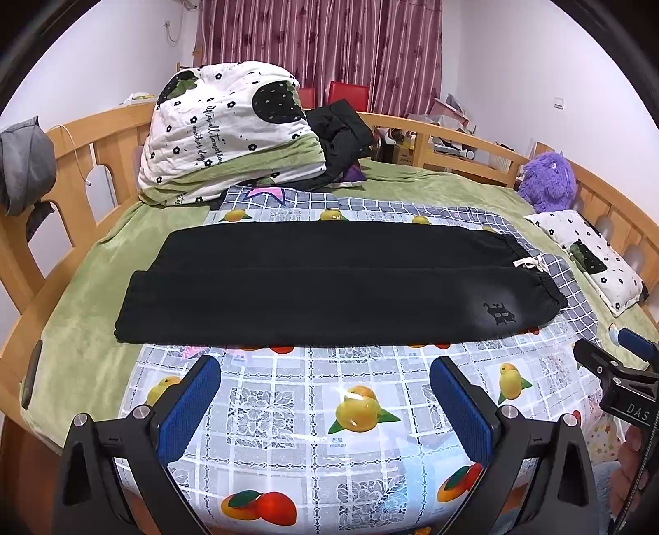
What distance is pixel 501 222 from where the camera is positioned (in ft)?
2.355

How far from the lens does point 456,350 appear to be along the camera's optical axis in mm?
353

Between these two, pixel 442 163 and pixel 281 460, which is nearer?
pixel 281 460

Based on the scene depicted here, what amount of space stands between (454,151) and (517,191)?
0.921m

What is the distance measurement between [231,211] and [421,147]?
3.144 ft

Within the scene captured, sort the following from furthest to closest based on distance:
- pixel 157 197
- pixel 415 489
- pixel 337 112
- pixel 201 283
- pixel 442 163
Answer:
pixel 442 163 > pixel 337 112 > pixel 157 197 > pixel 201 283 > pixel 415 489

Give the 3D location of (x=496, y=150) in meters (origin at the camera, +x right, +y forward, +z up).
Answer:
(0.940, 1.005, 0.741)

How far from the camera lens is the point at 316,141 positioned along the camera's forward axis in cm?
70.7

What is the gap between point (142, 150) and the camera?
2.164ft

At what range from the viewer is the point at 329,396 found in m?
0.290

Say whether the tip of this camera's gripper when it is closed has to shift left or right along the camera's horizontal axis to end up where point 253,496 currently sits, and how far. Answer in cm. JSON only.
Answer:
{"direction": "left", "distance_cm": 7.5}

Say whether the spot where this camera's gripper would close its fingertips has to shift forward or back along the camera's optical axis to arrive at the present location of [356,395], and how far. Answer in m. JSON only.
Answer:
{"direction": "forward", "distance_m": 0.163}

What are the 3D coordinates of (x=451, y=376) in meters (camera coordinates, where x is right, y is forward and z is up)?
(0.052, 0.090, -0.037)

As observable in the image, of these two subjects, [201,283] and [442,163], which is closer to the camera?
[201,283]

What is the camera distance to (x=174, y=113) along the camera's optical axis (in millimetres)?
572

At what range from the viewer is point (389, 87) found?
181.9cm

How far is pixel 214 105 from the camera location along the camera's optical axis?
569 mm

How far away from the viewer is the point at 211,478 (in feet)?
0.642

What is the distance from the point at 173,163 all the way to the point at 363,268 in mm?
687

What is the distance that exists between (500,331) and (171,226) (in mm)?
807

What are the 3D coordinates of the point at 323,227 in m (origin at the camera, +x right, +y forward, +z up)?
(-0.005, 0.567, 0.133)

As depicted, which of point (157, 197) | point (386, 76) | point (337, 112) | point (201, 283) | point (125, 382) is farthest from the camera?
point (386, 76)

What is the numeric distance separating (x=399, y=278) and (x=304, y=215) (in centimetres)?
30.5

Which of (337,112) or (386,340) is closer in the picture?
(386,340)

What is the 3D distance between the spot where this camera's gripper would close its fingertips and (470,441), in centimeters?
8.5

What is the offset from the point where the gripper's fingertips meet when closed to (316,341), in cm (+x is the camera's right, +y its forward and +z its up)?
(-1.2, 21.9, -4.3)

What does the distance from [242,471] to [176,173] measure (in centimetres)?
80.7
